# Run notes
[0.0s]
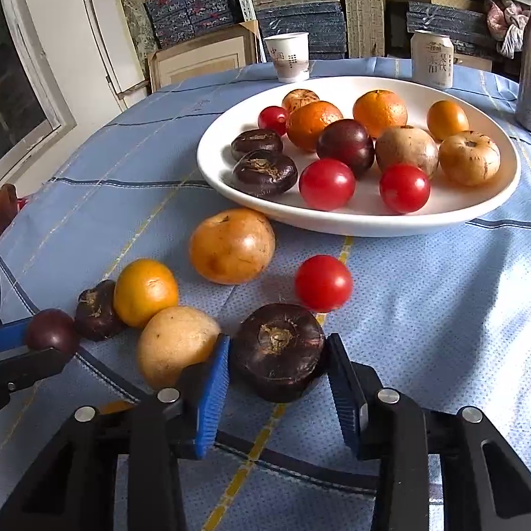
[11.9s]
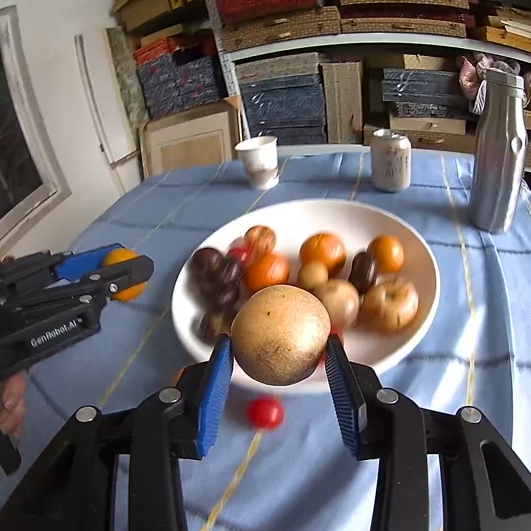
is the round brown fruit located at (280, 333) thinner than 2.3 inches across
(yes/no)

yes

